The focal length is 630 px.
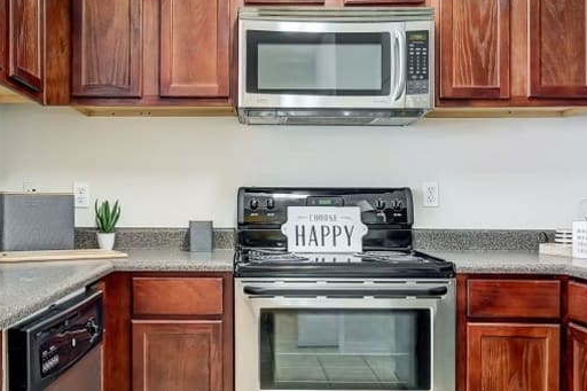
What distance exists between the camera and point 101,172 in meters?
2.71

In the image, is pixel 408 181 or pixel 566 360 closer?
pixel 566 360

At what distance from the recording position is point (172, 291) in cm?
215

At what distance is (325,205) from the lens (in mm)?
2668

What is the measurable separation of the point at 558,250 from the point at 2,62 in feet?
7.25

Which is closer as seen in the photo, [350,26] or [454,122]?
[350,26]

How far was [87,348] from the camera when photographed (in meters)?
1.67

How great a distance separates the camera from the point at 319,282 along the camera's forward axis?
214 centimetres

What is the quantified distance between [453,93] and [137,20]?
4.12 feet

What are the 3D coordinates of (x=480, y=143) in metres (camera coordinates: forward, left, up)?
(2.85, -0.81, 0.23)

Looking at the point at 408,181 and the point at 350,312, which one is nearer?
the point at 350,312

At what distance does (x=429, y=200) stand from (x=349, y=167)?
0.38 metres

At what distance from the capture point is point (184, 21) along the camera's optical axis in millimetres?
2398

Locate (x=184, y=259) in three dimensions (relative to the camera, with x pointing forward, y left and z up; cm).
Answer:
(230, 41, -24)

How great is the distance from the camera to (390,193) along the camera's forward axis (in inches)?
107

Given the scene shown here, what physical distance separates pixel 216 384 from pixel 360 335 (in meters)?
0.52

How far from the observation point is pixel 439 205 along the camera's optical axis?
9.24ft

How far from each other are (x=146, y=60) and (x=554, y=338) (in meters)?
1.78

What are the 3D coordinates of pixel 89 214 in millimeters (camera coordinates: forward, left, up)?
(2709, 908, -85)

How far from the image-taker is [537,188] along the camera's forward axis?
285 centimetres

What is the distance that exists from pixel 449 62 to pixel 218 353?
1.40 metres
